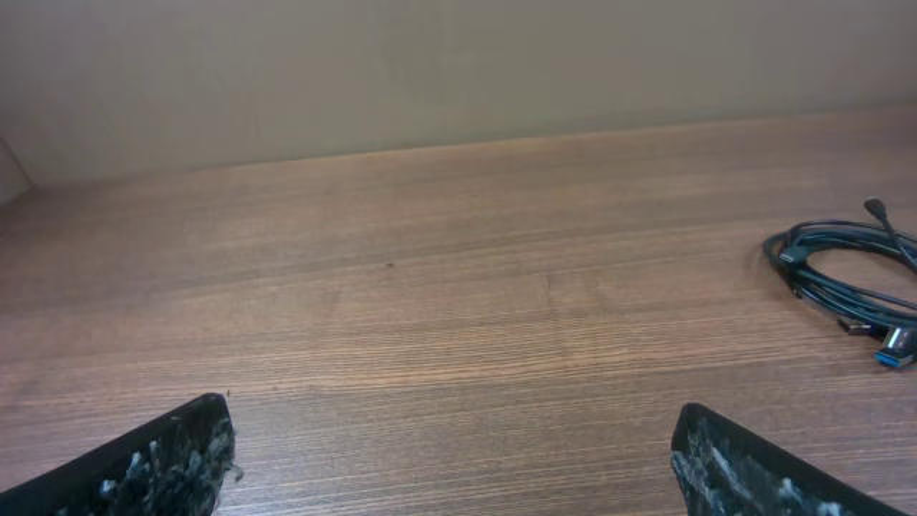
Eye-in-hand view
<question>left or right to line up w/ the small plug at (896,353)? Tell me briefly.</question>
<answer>Right, as far as I can tell.</answer>
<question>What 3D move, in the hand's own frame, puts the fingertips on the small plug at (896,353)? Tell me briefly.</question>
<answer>It's 25.7 cm right, 9.6 cm down and 14.8 cm forward.</answer>
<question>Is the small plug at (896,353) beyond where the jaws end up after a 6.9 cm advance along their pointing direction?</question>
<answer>yes</answer>
